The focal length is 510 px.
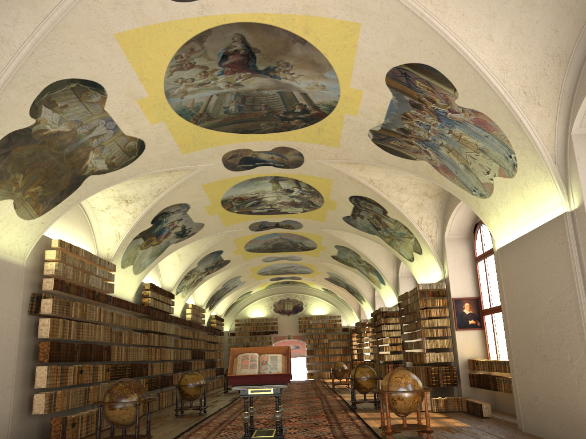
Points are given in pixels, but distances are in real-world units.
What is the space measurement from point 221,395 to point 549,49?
22373mm

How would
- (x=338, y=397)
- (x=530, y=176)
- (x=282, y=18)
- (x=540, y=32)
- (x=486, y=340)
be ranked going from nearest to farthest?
1. (x=540, y=32)
2. (x=282, y=18)
3. (x=530, y=176)
4. (x=486, y=340)
5. (x=338, y=397)

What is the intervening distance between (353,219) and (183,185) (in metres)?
7.01

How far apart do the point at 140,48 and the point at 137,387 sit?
22.2 ft

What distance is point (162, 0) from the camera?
8.20 meters

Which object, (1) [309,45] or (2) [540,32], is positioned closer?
(2) [540,32]

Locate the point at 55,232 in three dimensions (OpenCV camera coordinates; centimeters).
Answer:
(-640, 9, 1368)

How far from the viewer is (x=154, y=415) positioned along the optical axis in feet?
56.0

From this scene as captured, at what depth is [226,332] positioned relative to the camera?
40.9 metres

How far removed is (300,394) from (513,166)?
1724cm

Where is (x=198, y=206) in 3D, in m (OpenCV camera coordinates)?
(-3.34, -0.82, 18.00)

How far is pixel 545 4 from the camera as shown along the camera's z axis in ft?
24.8

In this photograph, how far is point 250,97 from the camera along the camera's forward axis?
37.8 ft

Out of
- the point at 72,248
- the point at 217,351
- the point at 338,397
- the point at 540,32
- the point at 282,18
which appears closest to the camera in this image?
the point at 540,32

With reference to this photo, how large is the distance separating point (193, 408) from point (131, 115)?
32.9 feet

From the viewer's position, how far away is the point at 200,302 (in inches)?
1249

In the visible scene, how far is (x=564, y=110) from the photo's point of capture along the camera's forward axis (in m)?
8.69

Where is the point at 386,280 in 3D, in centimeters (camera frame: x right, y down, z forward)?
(447, 243, 2425)

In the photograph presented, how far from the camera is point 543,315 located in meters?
9.72

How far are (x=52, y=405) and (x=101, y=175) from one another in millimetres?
5578

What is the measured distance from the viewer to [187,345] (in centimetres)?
2612

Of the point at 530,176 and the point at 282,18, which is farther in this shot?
the point at 530,176
